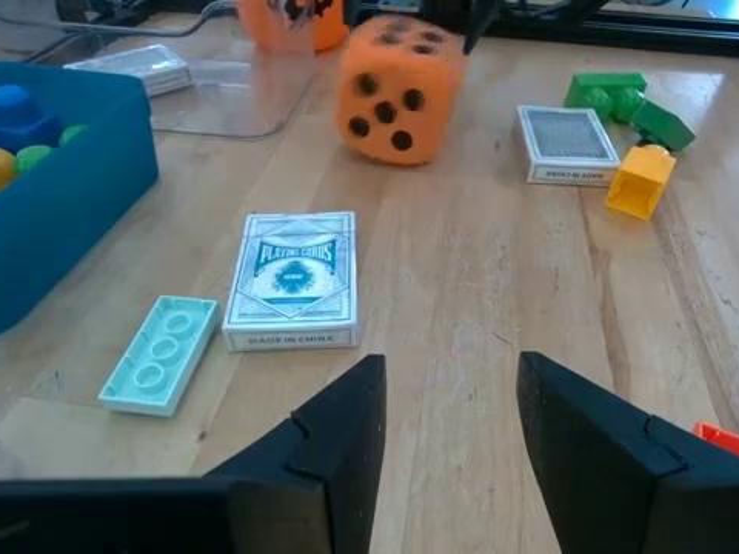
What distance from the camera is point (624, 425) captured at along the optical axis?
0.068 metres

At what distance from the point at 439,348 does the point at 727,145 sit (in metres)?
0.340

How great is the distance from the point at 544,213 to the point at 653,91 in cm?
25.7

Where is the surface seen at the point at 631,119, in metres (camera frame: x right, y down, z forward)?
(0.225, -0.136, 0.413)

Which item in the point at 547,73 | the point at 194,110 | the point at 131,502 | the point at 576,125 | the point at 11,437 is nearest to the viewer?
the point at 131,502

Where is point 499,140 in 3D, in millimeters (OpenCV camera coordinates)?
(109, -114, 411)

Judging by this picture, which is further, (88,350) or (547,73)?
(547,73)

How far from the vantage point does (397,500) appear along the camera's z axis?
203 mm

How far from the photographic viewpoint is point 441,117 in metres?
0.344

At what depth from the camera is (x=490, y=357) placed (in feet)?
0.829

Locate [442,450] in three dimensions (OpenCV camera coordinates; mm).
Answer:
(33, 77, 218)

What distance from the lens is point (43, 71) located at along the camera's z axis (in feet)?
1.143

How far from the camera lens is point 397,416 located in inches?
9.09

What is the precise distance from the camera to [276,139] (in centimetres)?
41.5

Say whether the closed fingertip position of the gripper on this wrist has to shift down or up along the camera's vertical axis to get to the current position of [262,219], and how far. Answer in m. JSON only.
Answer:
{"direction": "up", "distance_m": 0.055}

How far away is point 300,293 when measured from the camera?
262 mm

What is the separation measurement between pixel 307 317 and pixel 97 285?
0.135m

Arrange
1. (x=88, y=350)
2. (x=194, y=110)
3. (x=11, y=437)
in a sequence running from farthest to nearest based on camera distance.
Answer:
(x=194, y=110), (x=88, y=350), (x=11, y=437)

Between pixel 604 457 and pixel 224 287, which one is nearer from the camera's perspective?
pixel 604 457

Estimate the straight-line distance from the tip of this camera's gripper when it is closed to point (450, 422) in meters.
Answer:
0.129

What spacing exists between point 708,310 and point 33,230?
37.2 cm

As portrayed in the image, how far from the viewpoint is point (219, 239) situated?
32.5 cm

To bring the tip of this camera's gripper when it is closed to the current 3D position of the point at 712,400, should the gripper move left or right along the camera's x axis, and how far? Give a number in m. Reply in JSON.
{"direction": "right", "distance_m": 0.150}

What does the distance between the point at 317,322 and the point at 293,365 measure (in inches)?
1.01

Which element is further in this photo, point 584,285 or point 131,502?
point 584,285

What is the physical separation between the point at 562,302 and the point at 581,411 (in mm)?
220

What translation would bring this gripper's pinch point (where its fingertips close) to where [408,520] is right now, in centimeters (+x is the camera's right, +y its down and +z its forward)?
(-0.2, 7.7, 8.8)
